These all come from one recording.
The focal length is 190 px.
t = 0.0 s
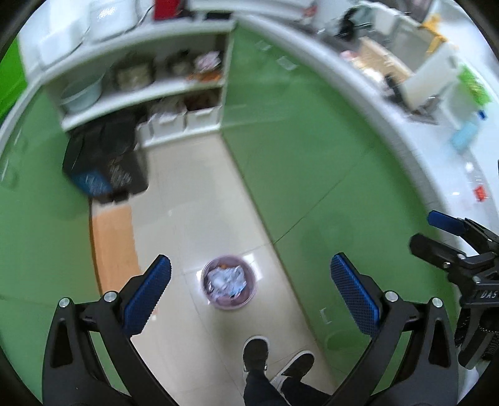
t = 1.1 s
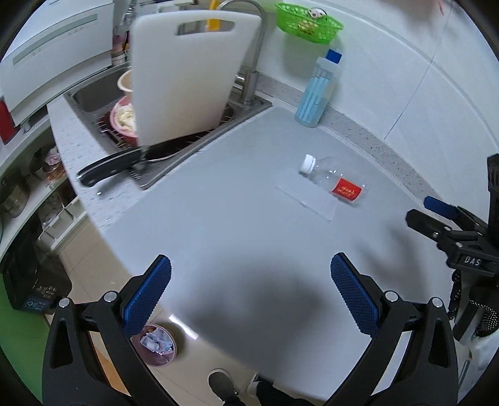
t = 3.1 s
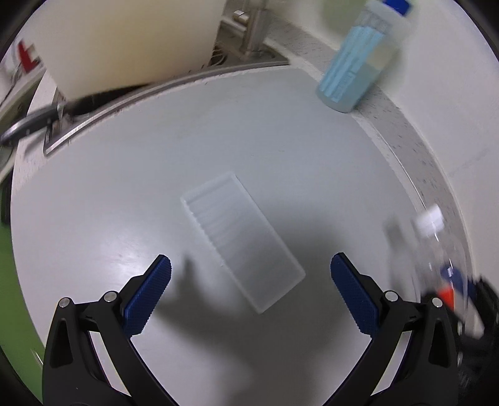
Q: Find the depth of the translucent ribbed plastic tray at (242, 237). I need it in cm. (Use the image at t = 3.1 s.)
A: Approx. 14.9 cm.
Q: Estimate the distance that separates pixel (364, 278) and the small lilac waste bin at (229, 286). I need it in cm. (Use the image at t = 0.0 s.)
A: Approx. 77.4 cm.
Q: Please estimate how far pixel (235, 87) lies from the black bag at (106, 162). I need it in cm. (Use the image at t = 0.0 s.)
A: Approx. 68.7 cm.
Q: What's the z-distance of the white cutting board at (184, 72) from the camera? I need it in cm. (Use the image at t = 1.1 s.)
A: Approx. 22.8 cm.
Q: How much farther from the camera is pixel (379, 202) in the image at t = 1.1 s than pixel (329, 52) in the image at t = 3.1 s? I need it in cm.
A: 11.9 cm.
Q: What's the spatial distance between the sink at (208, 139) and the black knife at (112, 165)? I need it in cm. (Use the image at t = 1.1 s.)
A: Approx. 17.8 cm.
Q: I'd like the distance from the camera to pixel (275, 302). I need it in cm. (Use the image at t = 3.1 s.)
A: Approx. 13.6 cm.
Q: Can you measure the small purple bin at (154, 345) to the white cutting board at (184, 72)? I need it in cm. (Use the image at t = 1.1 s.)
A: Approx. 103.4 cm.
